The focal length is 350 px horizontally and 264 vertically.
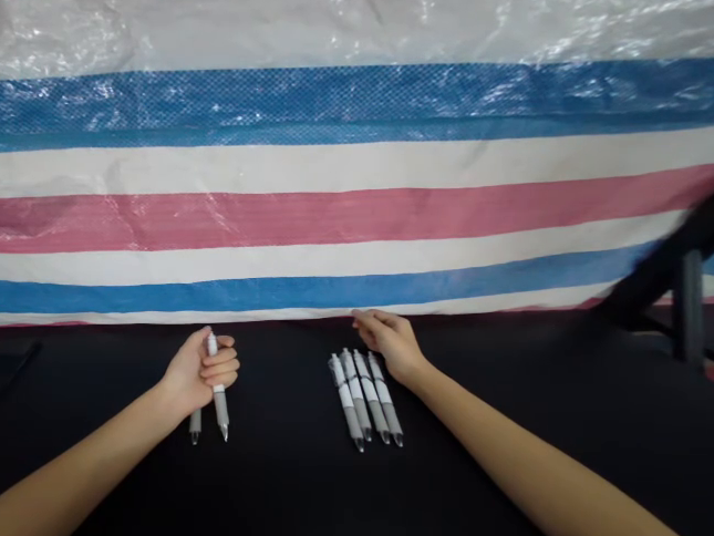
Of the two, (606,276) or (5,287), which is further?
(606,276)

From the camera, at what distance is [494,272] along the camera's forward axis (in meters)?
0.51

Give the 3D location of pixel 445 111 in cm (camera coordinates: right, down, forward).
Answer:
(6.2, -15.9, 30.8)

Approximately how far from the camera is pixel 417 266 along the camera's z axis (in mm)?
448

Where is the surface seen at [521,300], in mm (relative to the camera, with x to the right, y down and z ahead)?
(215, 61, 594)

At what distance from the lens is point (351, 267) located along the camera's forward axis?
0.42 metres

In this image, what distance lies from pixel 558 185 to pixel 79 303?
54.2 centimetres

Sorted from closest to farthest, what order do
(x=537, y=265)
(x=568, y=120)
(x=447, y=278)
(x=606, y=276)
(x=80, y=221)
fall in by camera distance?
(x=80, y=221), (x=568, y=120), (x=447, y=278), (x=537, y=265), (x=606, y=276)

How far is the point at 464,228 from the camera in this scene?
432 mm

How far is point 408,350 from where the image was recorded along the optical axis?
42.8cm

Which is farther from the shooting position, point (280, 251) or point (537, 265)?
point (537, 265)

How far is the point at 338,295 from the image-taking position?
0.45 metres

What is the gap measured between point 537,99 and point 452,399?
350 mm

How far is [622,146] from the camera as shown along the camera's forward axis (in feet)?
1.39

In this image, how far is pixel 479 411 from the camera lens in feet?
1.24

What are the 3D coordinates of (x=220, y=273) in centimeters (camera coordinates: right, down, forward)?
(-14.5, 0.7, 36.0)

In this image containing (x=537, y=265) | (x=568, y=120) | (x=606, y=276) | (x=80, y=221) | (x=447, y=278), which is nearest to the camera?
(x=80, y=221)

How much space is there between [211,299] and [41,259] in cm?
19.3

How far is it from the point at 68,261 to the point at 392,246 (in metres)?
0.35

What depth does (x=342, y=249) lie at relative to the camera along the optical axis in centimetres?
39.4

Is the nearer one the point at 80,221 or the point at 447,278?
the point at 80,221

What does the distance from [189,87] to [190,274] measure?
229 millimetres

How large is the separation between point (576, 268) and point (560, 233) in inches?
4.02
